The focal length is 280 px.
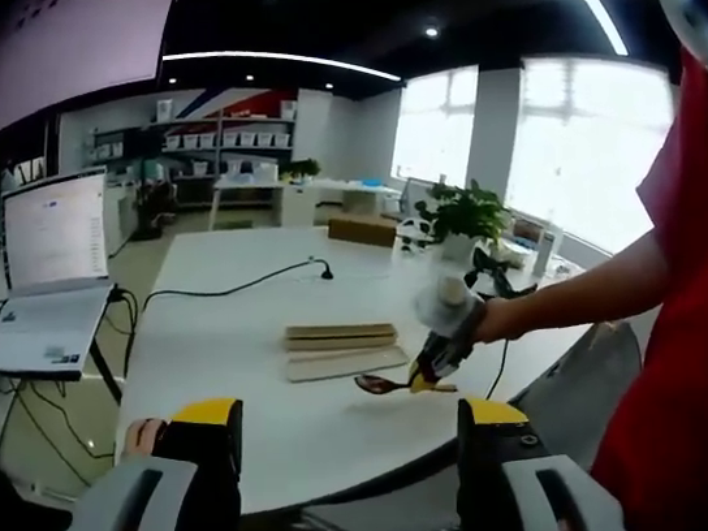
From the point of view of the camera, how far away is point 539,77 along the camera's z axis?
6.368 feet

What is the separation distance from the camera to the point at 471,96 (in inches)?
116.45

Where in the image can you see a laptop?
(46, 267)

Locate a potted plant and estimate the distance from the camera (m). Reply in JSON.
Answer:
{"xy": [473, 215], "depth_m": 1.113}

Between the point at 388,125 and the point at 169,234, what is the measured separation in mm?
4256

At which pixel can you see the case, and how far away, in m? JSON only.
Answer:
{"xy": [341, 348], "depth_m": 0.543}

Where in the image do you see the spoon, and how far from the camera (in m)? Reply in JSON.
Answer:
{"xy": [378, 384], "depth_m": 0.388}

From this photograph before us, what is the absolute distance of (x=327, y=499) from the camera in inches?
9.94

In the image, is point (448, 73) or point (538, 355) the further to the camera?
point (448, 73)

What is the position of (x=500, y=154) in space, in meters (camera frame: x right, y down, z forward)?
(1.642, -1.278, 2.623)

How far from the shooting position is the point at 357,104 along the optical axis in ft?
18.357

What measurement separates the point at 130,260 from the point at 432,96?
4818mm

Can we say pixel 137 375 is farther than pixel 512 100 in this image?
No

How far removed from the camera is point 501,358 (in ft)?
1.807

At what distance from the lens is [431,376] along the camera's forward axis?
363mm

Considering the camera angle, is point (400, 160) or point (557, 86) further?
point (400, 160)

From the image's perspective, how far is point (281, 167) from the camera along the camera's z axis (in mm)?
3597

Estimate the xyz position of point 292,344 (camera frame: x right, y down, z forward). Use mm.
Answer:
(-124, 155, 523)

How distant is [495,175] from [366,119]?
12.429ft

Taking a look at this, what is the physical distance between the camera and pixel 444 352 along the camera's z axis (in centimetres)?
34.9

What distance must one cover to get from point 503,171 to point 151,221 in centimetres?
495.4
